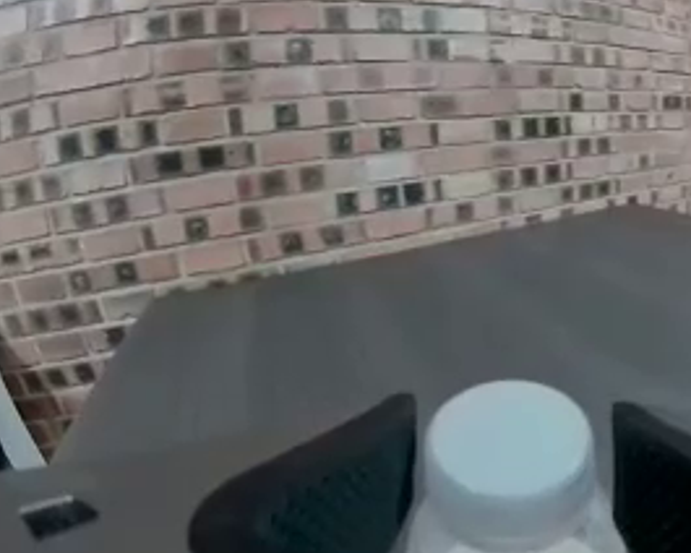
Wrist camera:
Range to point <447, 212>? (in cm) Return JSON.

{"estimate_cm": 82.4}

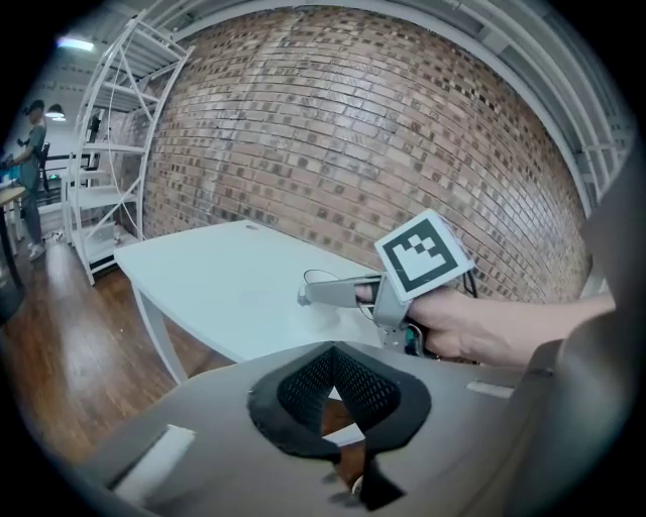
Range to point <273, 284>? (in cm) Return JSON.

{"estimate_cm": 34.4}

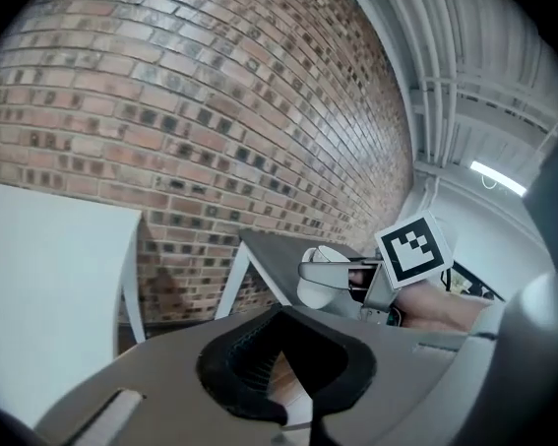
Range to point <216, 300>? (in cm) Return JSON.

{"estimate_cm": 76.0}

